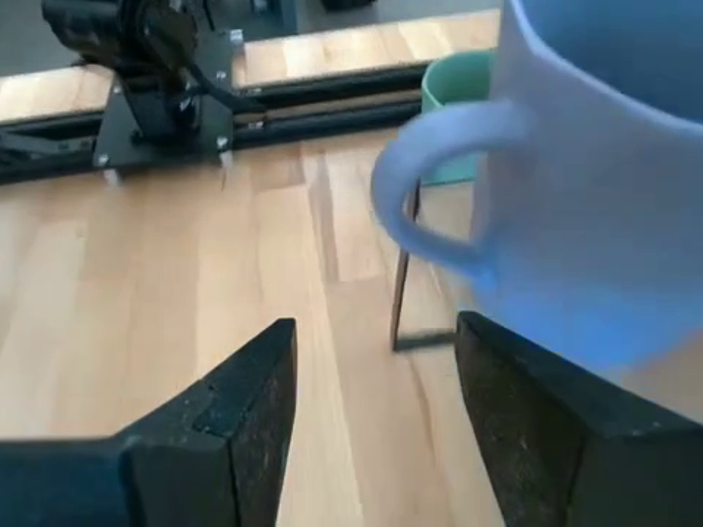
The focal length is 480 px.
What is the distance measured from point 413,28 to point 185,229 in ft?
1.18

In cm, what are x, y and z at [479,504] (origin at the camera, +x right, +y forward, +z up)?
(7.0, 26.3, -13.2)

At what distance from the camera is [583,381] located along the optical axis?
0.248 feet

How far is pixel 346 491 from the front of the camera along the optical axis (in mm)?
268

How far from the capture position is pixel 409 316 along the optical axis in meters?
0.34

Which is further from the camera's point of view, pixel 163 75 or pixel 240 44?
pixel 240 44

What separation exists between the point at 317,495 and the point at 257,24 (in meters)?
2.07

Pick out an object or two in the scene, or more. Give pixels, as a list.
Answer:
- lavender mug [636,192]

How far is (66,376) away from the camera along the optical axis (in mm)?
312

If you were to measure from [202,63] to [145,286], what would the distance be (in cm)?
26.3

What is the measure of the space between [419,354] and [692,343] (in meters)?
0.17

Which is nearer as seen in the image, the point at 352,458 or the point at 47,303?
the point at 352,458

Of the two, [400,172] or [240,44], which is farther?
[240,44]

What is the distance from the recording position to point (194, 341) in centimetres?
32.7

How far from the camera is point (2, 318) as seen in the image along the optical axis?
341 millimetres

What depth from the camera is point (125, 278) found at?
0.36 meters

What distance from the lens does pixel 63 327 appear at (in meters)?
0.34

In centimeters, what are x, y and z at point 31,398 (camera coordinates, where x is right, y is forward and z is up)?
(-21.1, 30.3, -8.9)
